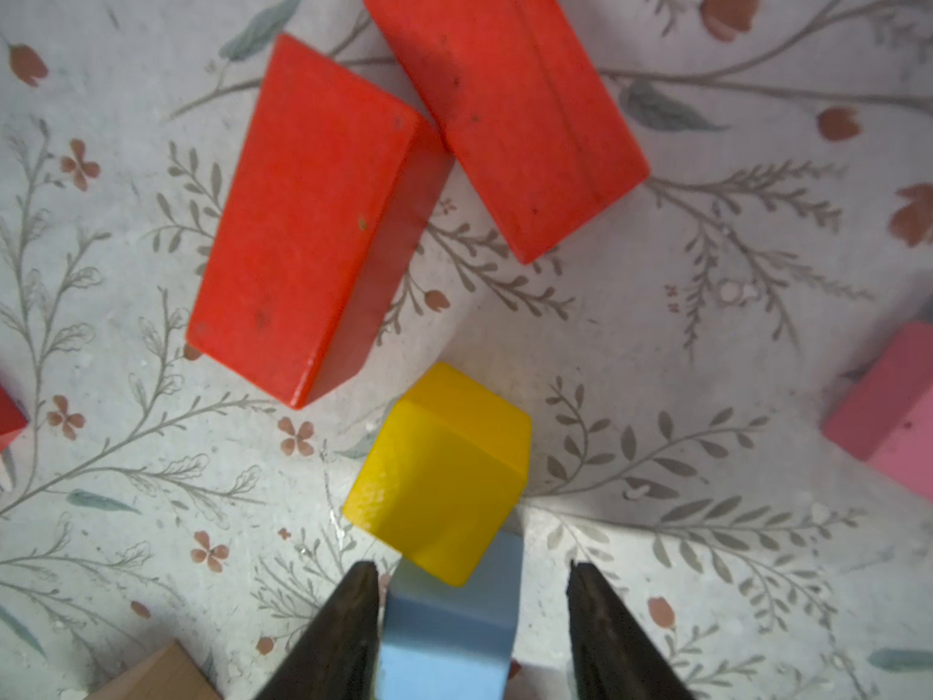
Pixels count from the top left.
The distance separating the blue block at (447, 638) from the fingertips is 11 mm.
